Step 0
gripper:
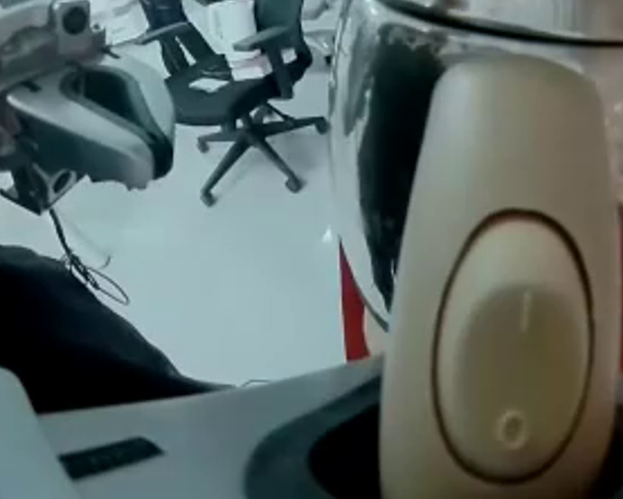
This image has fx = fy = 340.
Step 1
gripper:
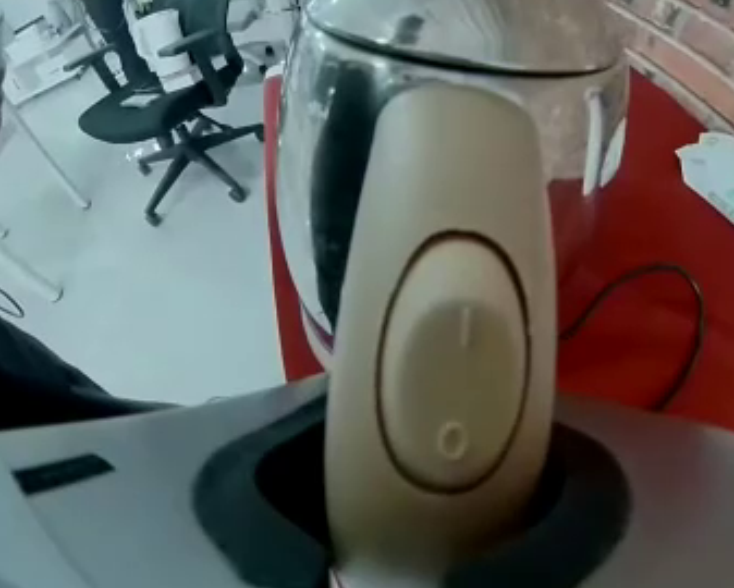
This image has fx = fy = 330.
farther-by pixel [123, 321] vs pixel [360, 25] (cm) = 106
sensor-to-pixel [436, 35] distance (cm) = 5
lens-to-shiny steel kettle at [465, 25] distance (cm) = 5
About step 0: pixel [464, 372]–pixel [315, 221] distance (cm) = 134
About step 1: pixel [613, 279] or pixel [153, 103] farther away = pixel [153, 103]
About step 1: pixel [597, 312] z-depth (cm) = 22
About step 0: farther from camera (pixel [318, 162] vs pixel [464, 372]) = pixel [318, 162]
